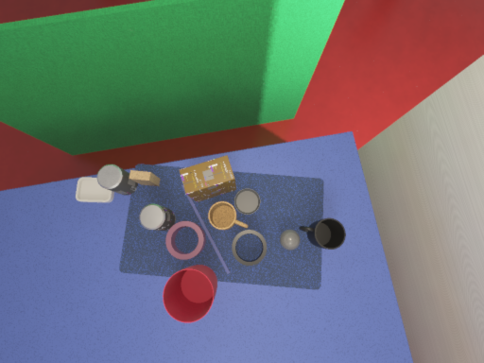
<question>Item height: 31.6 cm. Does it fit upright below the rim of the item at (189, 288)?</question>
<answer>no</answer>
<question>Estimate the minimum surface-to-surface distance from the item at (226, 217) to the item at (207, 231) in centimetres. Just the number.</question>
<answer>2.1</answer>
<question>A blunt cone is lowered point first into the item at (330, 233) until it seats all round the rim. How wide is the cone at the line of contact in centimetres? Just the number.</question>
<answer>7.3</answer>
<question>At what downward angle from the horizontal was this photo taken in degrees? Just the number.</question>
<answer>79</answer>
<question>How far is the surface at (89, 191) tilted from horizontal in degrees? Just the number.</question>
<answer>0</answer>
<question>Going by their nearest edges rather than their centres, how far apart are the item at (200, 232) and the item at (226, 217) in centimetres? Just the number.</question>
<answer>3.4</answer>
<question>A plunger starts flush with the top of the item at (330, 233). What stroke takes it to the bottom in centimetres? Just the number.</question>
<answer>10.3</answer>
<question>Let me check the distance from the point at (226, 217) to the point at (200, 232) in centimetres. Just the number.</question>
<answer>9.0</answer>
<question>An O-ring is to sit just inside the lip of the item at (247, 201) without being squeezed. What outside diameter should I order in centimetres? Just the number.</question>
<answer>7.4</answer>
